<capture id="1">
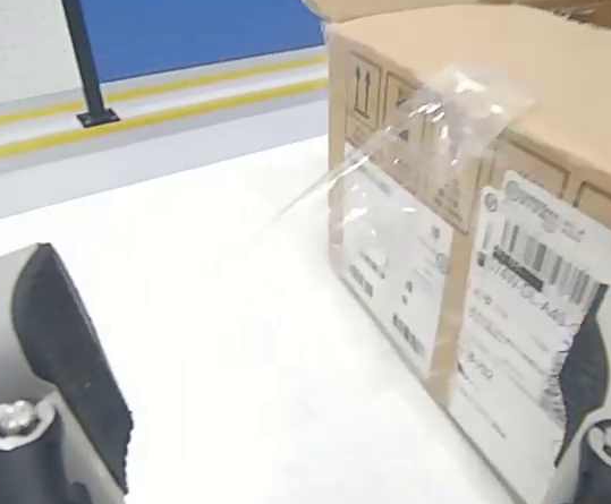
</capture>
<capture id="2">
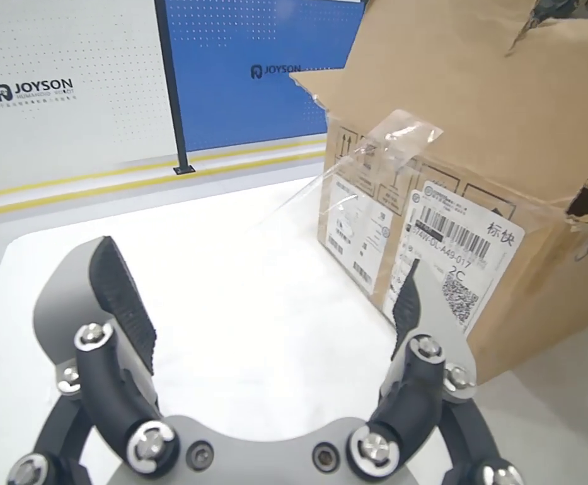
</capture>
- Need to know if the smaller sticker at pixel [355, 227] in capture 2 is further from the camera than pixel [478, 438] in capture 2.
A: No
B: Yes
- B
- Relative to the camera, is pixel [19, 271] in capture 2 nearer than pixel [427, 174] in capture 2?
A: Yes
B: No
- B
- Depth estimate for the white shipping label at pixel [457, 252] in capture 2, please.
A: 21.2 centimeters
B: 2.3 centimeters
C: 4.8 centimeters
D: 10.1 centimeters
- A
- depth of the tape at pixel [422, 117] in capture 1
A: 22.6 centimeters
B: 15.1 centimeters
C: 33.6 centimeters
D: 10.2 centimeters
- A
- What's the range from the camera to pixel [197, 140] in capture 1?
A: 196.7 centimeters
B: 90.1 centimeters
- A
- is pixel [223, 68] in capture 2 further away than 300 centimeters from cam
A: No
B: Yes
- A
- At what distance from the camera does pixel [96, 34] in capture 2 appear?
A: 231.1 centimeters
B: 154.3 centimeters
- B
